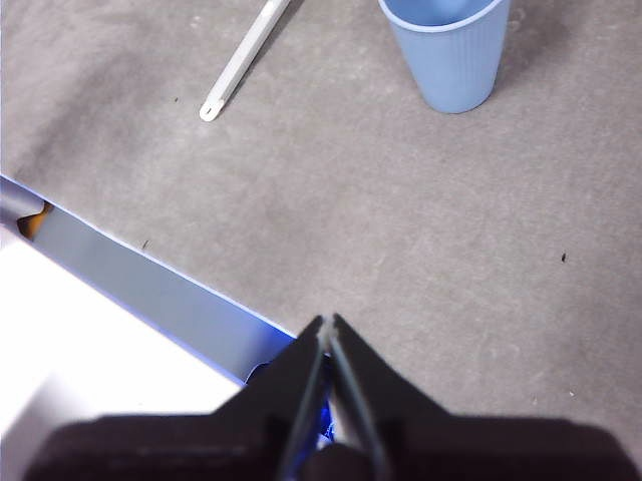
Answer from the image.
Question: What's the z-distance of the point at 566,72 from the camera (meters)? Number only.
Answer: 0.341

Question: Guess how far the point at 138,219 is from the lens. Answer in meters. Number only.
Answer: 0.437

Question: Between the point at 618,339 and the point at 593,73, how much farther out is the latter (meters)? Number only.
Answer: 0.059

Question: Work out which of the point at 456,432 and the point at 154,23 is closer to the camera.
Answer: point at 456,432

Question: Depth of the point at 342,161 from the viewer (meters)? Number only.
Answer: 0.383

